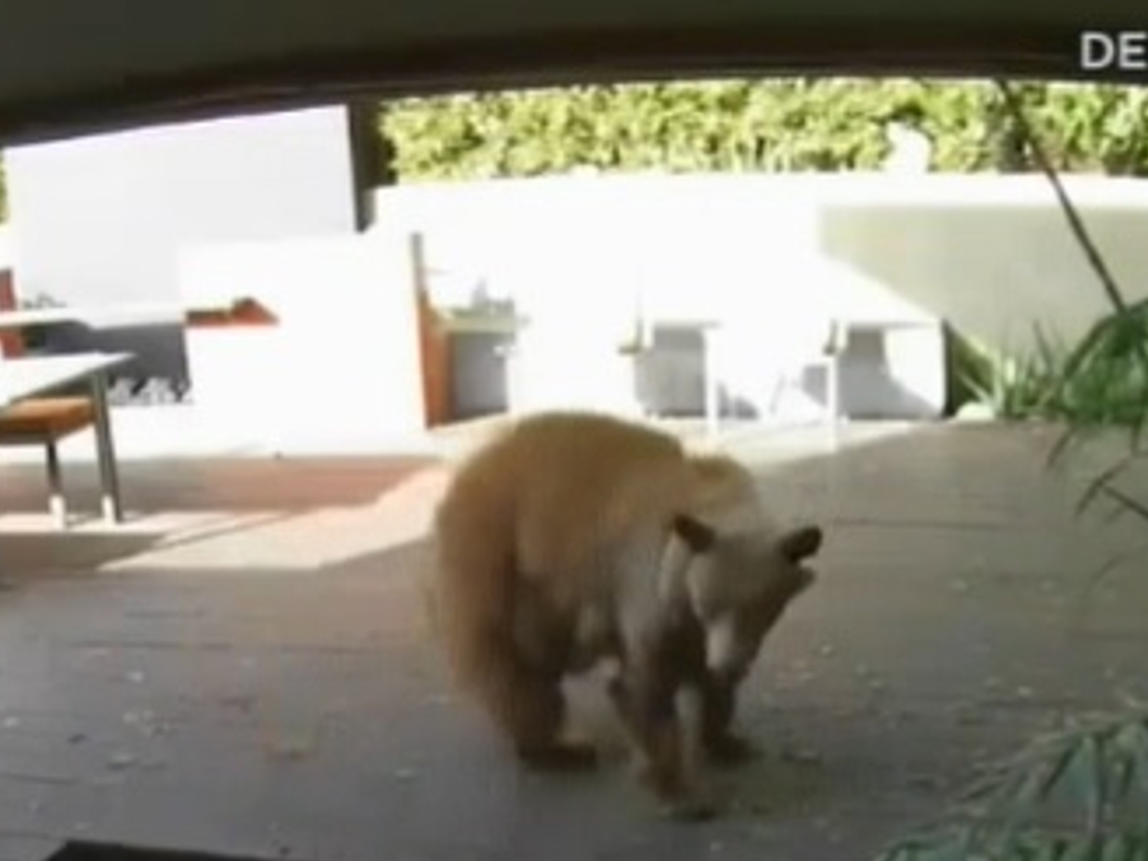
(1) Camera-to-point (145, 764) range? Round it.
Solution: 4.5 m
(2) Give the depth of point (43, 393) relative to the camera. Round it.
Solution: 4.4 m
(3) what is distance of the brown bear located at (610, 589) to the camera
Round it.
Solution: 4.3 m
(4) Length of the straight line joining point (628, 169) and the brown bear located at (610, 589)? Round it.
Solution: 1.0 m
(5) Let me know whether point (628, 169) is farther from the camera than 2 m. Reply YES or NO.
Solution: YES
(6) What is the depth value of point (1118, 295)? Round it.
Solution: 4.2 m
